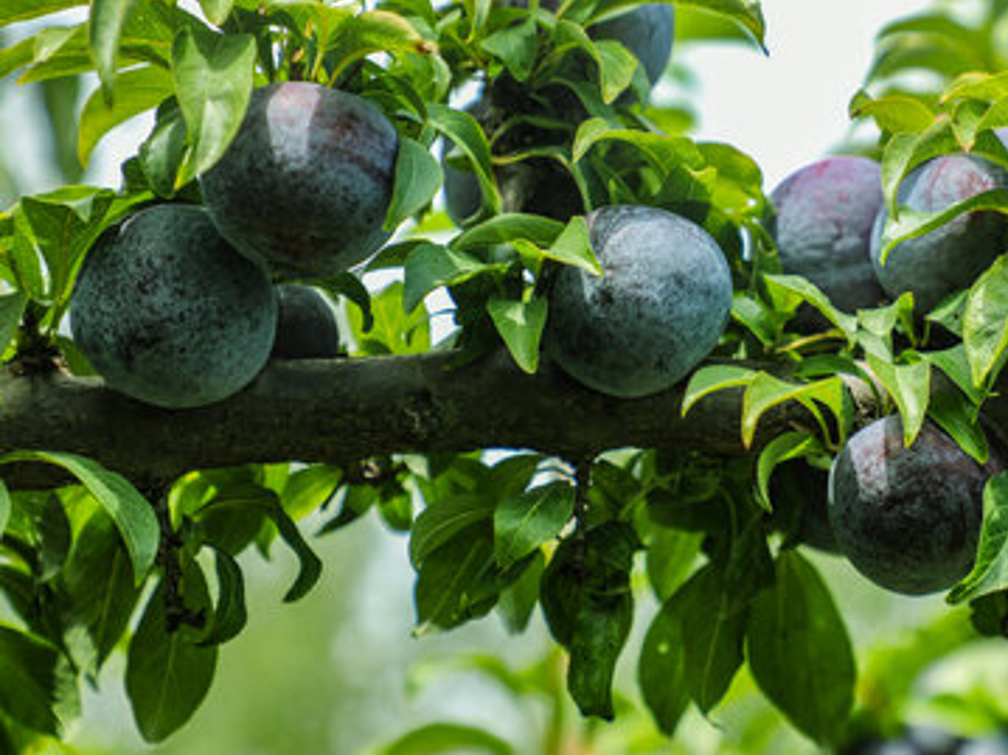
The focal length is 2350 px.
[request] Tell me if the plum at (172,310) is nearer to the camera than 40 centimetres.
[reply] Nope.
[request] Is the separation between the surface at (748,554) and the camera under 30 centimetres?
[reply] Nope.
[request] Checking: how far is the surface at (1,332) from my camera right now? Don't use digits.
[reply] Sixty-five centimetres.
[request] Find the real distance, not the image one, between the plum at (172,310) and the surface at (99,596). Don't use digits.
[reply] Thirteen centimetres.
[request] Does the surface at (99,596) sit beyond the 50 centimetres mark from the camera?
[reply] Yep.
[request] Give me the depth of the surface at (686,503). Don't use digits.
[reply] Seventy-three centimetres.
